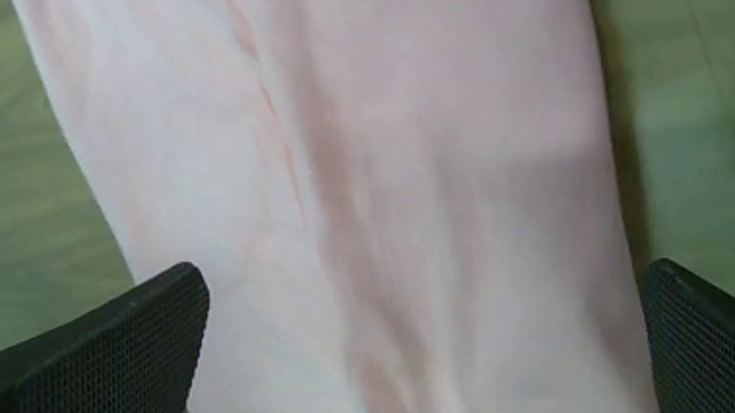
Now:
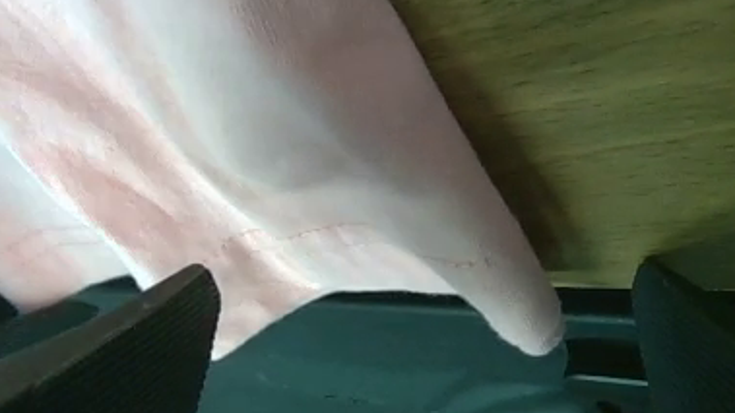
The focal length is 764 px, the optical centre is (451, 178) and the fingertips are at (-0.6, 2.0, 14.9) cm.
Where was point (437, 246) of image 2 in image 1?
out of view
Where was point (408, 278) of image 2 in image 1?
out of view
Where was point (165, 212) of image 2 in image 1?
out of view
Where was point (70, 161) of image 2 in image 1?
[370, 370]
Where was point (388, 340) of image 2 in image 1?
out of view
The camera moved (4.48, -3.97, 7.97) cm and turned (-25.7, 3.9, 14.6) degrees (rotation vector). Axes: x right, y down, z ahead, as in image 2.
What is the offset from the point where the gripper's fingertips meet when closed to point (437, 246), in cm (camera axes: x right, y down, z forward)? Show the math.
In image 1: out of view, so can't triangulate
Estimated depth ≈ 13.3 cm
Right of the camera = (x - centre x) * depth / focal length = (437 - 451) * 13.3 / 764 = -0.2 cm
Down from the camera = (y - centre y) * depth / focal length = (246 - 178) * 13.3 / 764 = 1.2 cm
From the fingertips = (right, down, depth) - fingertips = (-0.2, 1.2, 13.3) - (-0.6, 2.0, 14.9) = (0.4, -0.8, -1.6) cm
Between the fingers? maybe
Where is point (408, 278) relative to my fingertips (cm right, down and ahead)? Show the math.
In image 1: out of view, so can't triangulate
Estimated depth ≈ 16.4 cm
Right of the camera = (x - centre x) * depth / focal length = (408 - 451) * 16.4 / 764 = -0.9 cm
Down from the camera = (y - centre y) * depth / focal length = (278 - 178) * 16.4 / 764 = 2.1 cm
From the fingertips = (right, down, depth) - fingertips = (-0.9, 2.1, 16.4) - (-0.6, 2.0, 14.9) = (-0.3, 0.1, 1.5) cm
Between the fingers? maybe
